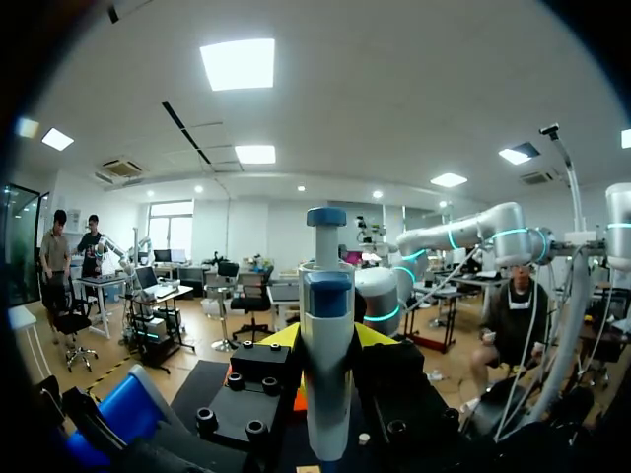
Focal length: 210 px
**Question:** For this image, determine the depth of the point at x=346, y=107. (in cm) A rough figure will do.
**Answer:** Its depth is about 187 cm.

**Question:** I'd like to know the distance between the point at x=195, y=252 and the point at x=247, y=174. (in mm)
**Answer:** The distance is about 2662 mm.

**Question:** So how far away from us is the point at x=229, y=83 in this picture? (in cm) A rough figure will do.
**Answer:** Estimated at 126 cm.

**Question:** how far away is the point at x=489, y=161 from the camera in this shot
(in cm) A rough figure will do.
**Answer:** 250 cm or so.

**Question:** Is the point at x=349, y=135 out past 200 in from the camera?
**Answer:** No.

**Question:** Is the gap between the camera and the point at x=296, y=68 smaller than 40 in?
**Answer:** No.

